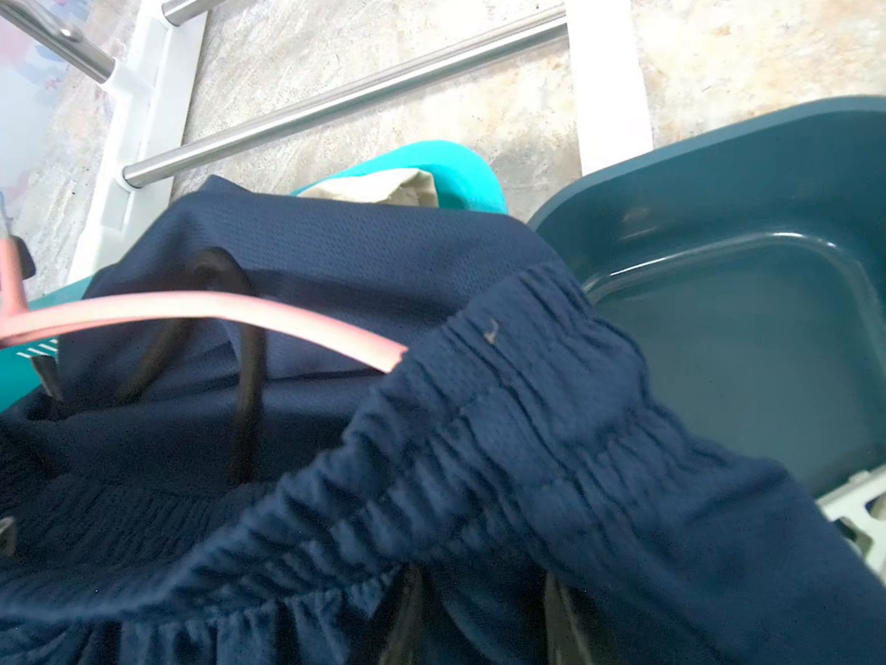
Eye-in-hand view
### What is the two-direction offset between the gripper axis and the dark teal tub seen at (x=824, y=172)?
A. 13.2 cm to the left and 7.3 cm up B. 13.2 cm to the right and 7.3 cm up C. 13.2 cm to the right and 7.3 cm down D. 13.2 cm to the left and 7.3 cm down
B

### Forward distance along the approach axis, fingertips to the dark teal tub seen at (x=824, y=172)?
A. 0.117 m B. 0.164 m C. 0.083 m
A

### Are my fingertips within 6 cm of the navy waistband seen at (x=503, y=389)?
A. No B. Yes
B

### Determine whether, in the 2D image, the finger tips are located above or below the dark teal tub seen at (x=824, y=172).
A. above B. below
B

